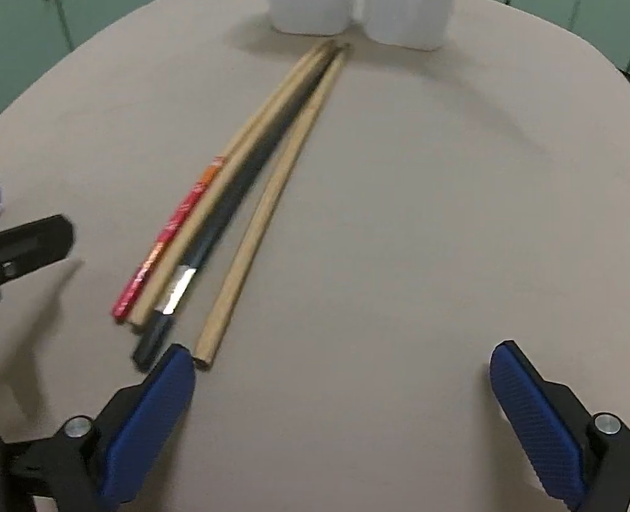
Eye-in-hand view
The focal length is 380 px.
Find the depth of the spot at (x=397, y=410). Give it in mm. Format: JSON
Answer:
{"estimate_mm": 108}
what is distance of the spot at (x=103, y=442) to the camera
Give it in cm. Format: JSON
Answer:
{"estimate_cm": 7}
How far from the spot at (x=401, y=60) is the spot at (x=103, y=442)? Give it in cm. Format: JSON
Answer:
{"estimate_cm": 27}
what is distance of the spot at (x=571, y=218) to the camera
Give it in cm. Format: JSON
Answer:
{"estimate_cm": 15}
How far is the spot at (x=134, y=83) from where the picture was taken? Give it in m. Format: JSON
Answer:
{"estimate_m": 0.24}
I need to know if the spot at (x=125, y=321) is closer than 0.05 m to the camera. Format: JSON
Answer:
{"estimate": false}
